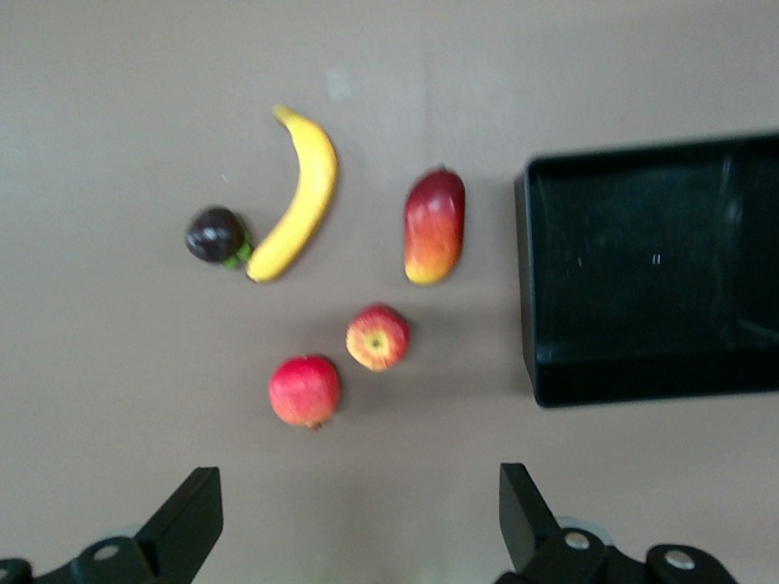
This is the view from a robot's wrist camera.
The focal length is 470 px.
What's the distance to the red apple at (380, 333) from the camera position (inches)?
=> about 19.6 inches
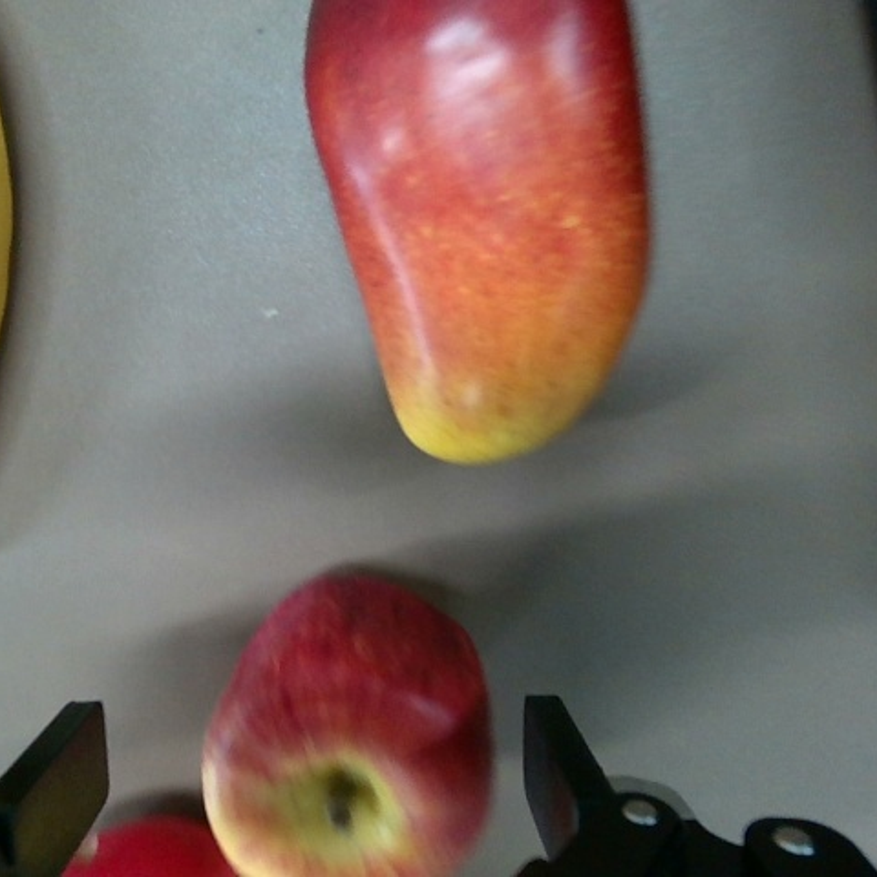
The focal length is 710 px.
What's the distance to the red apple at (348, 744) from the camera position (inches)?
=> about 5.8 inches
